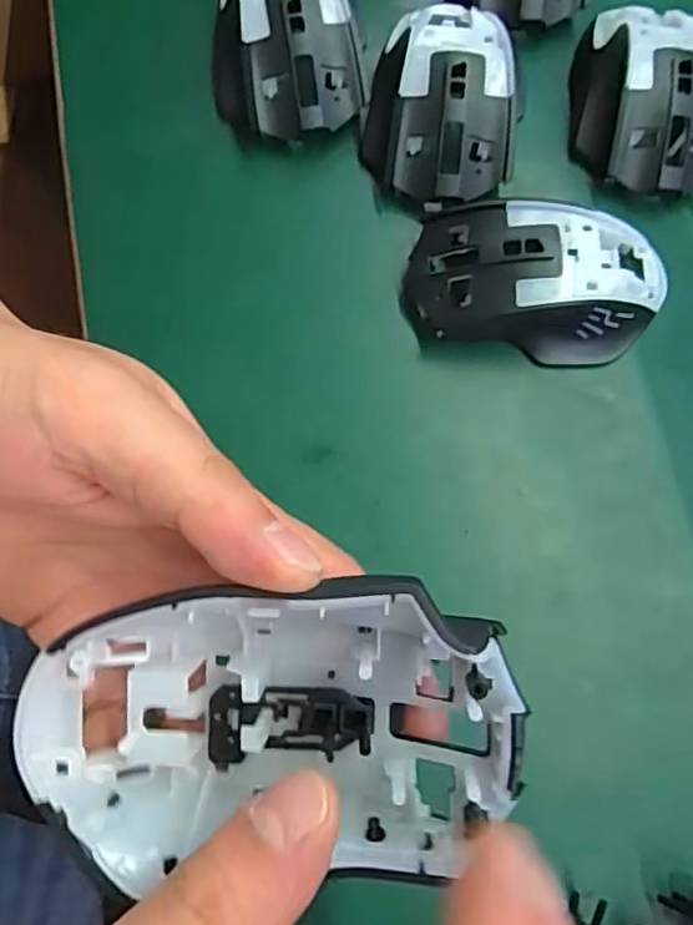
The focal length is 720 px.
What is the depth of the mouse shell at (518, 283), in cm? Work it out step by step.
Edge pixels: (409, 256), (661, 308)
True size ≈ 11.6 cm
Apparent size = √((661 - 409)² + (308 - 256)²) = 257 px
Depth = focal length × true size / apparent size = 720 × 11.6 / 257 = 32.5 cm
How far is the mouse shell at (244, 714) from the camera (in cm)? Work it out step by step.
Edge pixels: (12, 749), (526, 723)
True size ≈ 12.6 cm
Apparent size = √((526 - 12)² + (749 - 723)²) = 515 px
Depth = focal length × true size / apparent size = 720 × 12.6 / 515 = 17.6 cm
